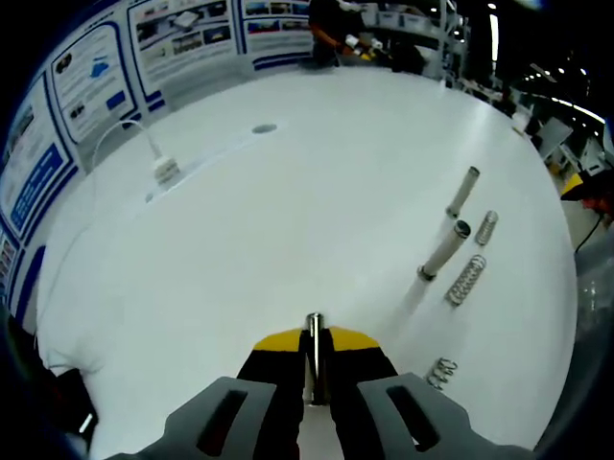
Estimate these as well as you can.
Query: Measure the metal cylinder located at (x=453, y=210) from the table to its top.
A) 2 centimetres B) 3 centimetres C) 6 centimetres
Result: C) 6 centimetres
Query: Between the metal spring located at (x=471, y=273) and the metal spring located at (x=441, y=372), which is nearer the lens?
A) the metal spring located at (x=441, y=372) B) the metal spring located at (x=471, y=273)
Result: A) the metal spring located at (x=441, y=372)
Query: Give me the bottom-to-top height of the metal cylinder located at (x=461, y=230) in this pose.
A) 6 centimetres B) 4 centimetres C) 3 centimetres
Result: A) 6 centimetres
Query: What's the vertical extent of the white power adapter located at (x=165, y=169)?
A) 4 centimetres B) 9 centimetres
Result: A) 4 centimetres
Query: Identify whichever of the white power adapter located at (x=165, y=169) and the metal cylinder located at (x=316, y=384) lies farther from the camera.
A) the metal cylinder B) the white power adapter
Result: B) the white power adapter
